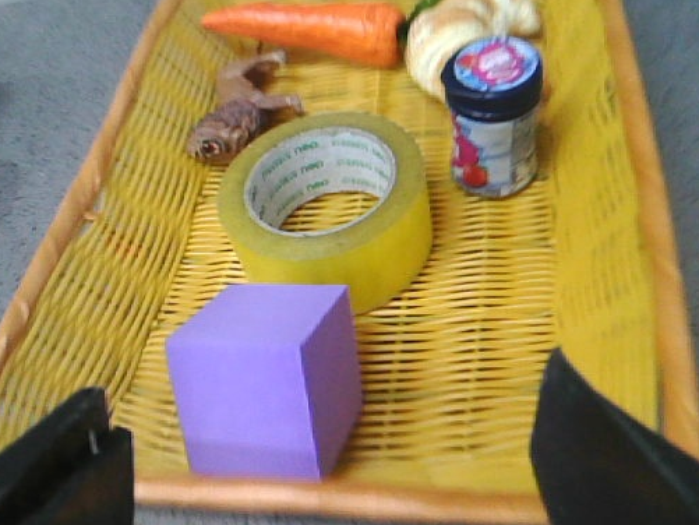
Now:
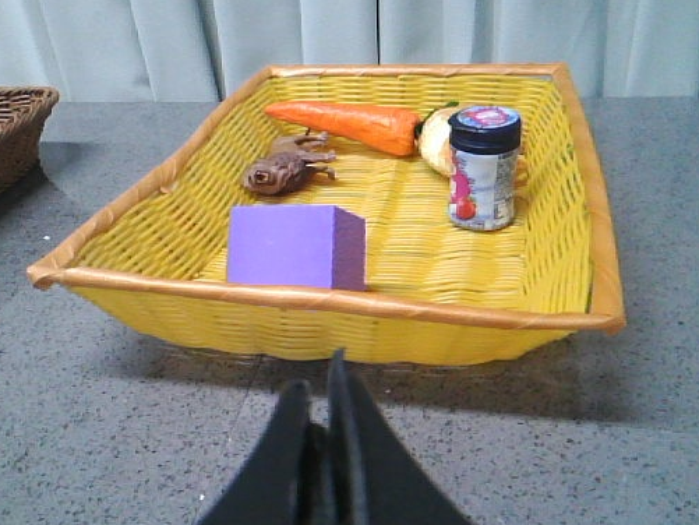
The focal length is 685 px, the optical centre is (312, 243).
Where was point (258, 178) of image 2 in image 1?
[207, 151]
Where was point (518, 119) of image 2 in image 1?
[536, 57]
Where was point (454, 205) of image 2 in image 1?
[458, 169]
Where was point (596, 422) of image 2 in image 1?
hidden
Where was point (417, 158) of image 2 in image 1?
[405, 71]
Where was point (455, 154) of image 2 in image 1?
[455, 117]
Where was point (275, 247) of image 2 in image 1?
[243, 388]
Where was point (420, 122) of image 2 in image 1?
[404, 21]
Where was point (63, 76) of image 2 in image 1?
out of view
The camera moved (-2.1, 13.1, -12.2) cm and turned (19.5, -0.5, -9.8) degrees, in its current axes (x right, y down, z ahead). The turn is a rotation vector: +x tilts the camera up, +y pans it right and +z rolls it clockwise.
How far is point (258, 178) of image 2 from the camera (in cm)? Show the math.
Match in image 1: (207, 151)
Lens distortion: small
Corrected for the turn = (207, 151) rotated by (-19.5, 0.5, 9.8) degrees = (209, 369)
Shift in y = 369 - 178 = 191 px
Pixels from centre = 369 - 243 = 126 px
Depth = (focal length * move down - pixels from centre * move ahead) / shift = (685 * 13.1 - 126 * (-12.2)) / 191 = (8973.5 - (-1537.2)) / 191 = 10510.7 / 191 = 55.0 cm
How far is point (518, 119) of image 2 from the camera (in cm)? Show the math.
Match in image 1: (536, 57)
Lens distortion: small
Corrected for the turn = (536, 57) rotated by (-19.5, 0.5, 9.8) degrees = (545, 334)
Shift in y = 334 - 119 = 215 px
Pixels from centre = 334 - 243 = 91 px
Depth = (focal length * move down - pixels from centre * move ahead) / shift = (685 * 13.1 - 91 * (-12.2)) / 215 = (8973.5 - (-1110.2)) / 215 = 10083.7 / 215 = 46.9 cm
